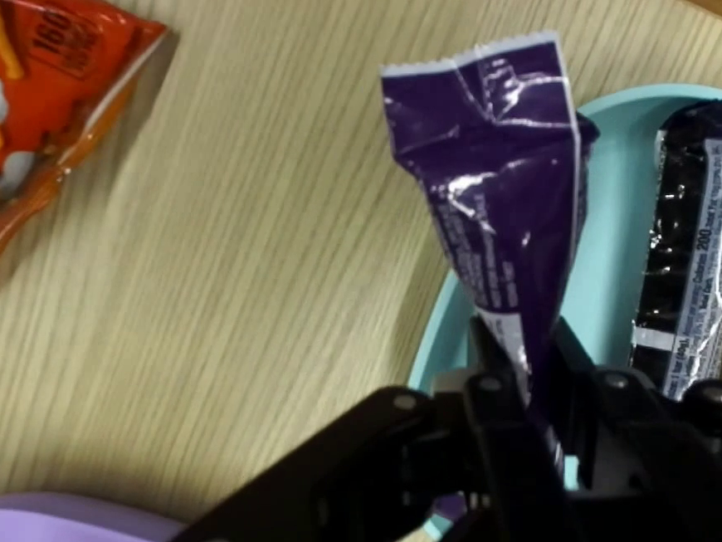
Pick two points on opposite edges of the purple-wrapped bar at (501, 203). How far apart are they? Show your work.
Real size ≈ 7.2 cm
Opposite edges: (467, 52), (539, 366)
Size in the image = √((539 − 467)² + (366 − 52)²) = 322 px
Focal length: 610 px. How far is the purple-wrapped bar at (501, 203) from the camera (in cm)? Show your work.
Distance from the camera = focal length × real size ÷ size in the image = 610 × 7.2 ÷ 322 = 13.6 cm
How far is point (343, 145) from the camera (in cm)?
21.5
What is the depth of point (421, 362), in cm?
21.4
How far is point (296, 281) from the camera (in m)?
0.23
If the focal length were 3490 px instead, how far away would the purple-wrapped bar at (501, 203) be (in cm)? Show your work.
Distance from the camera = focal length × real size ÷ size in the image = 3490 × 7.2 ÷ 322 = 78.0 cm
